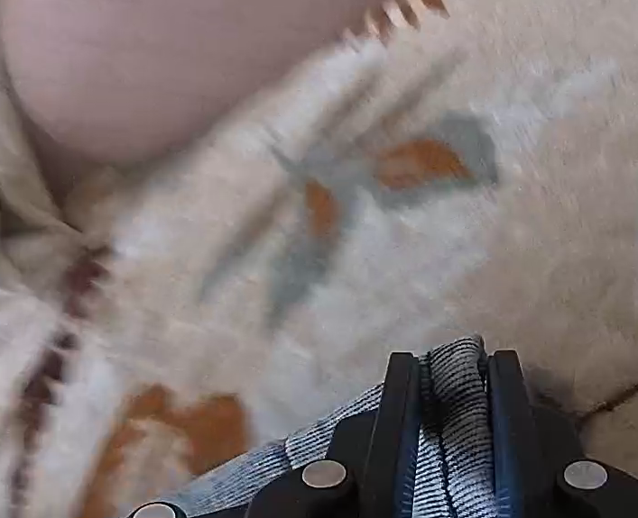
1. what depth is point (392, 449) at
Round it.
Roughly 0.09m.
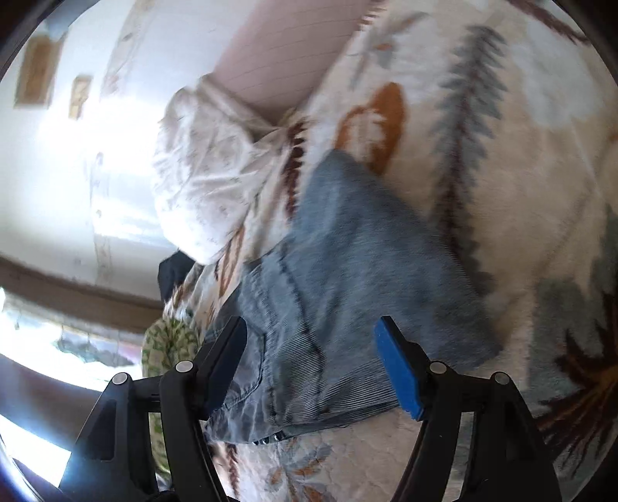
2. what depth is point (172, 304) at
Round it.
Roughly 0.74m.
